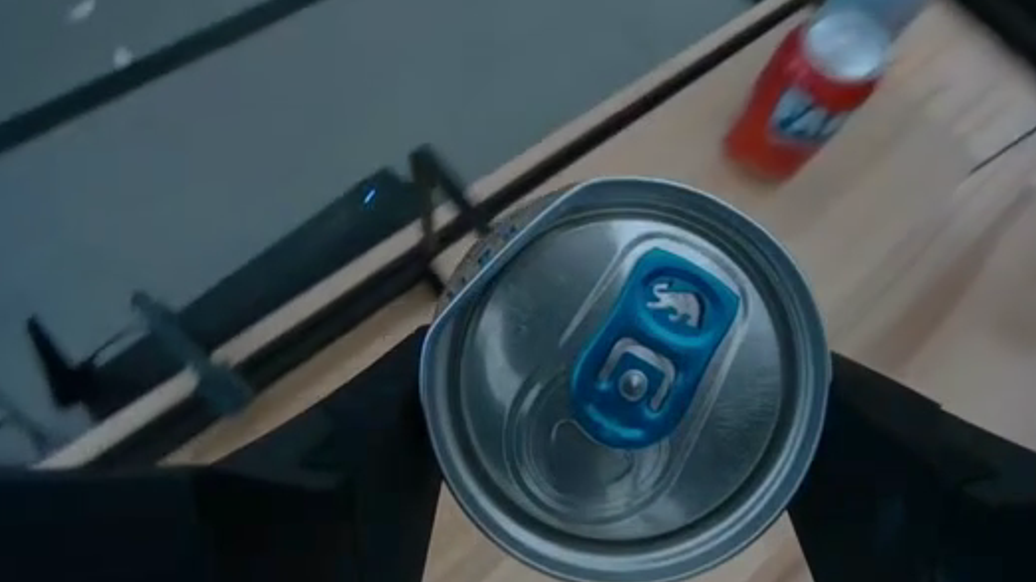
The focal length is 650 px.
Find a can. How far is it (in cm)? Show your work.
Position in the image: (626, 356)
Opposite edges: (444, 306), (809, 462)
Size in the image = √((809 − 444)² + (462 − 306)²) = 397 px
Physical size ≈ 5.1 cm
Distance = focal length × physical size ÷ size in the image = 650 × 5.1 ÷ 397 = 8.4 cm
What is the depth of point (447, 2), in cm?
163.8
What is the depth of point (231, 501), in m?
0.04
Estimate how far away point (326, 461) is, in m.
0.06
